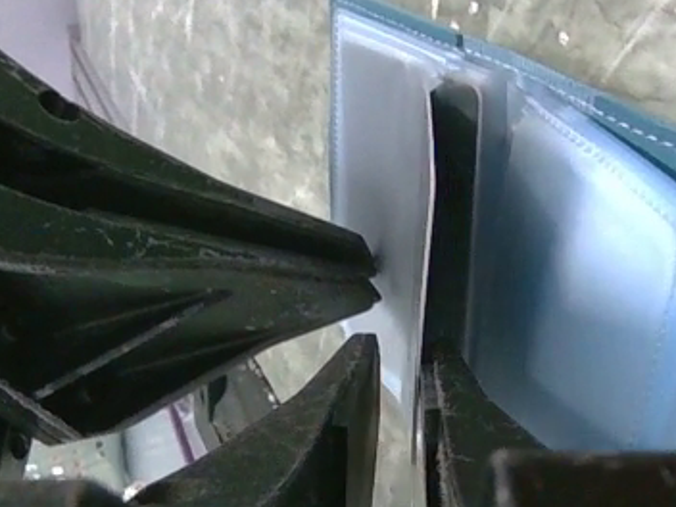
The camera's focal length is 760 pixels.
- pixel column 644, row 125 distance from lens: 4.5 in
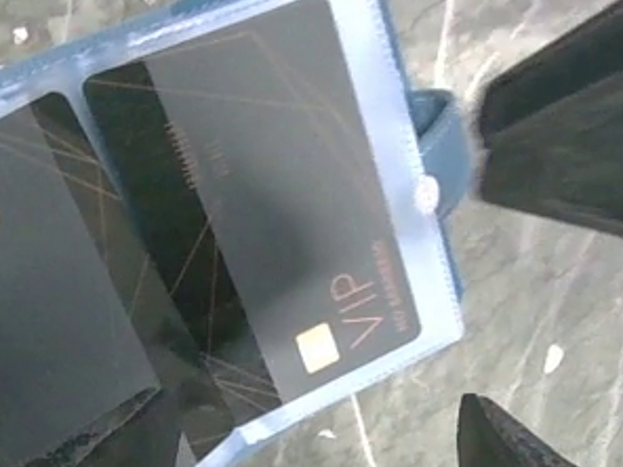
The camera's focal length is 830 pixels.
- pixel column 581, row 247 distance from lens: 11.4 in
